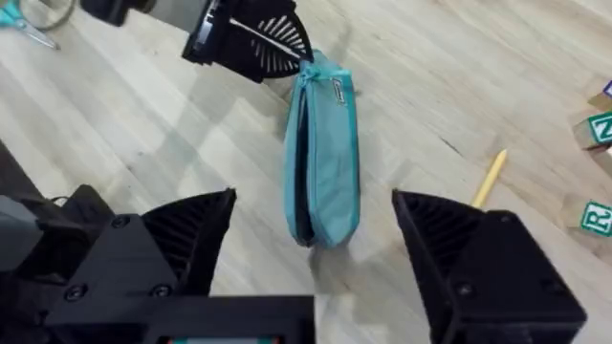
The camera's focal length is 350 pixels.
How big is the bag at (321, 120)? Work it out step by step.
Real span ≈ 22.5 cm
Opposite edges: (321, 53), (321, 244)
Span in pixels = 244 − 53 = 191 px
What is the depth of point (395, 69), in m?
0.46
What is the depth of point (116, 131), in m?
0.54
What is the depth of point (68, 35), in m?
0.60
